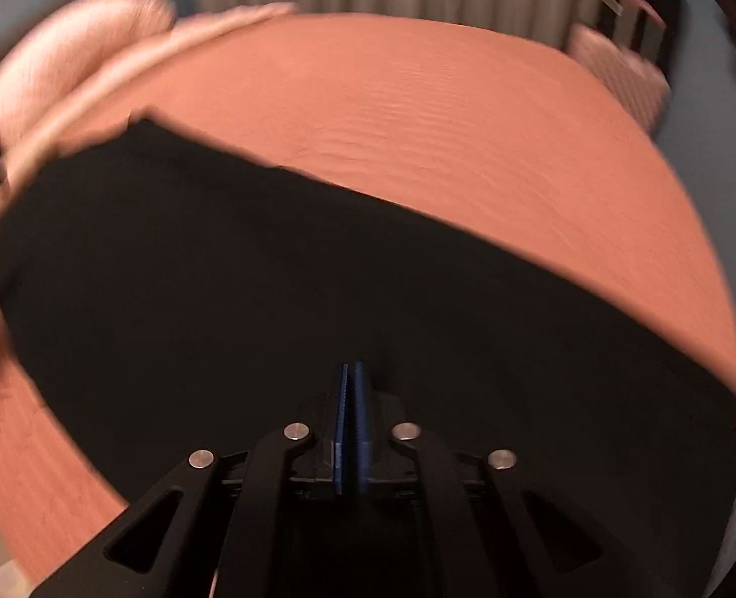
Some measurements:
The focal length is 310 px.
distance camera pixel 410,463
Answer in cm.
7.3 centimeters
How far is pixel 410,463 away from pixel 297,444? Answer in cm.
3.1 centimeters
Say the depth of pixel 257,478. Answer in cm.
6.0 centimeters
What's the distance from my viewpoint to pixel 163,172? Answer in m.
0.224 meters
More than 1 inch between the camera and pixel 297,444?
Yes
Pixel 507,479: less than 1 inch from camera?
No
